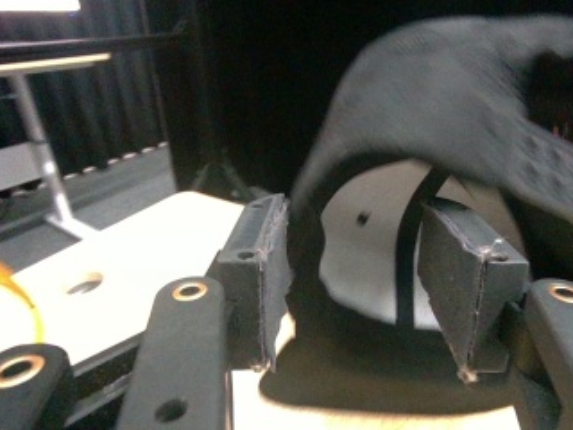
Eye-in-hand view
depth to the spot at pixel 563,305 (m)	0.06
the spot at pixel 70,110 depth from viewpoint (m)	2.13
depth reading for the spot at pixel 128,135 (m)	2.42
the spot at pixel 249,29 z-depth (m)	1.41
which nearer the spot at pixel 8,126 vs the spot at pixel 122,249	spot at pixel 122,249
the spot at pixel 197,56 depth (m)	1.36
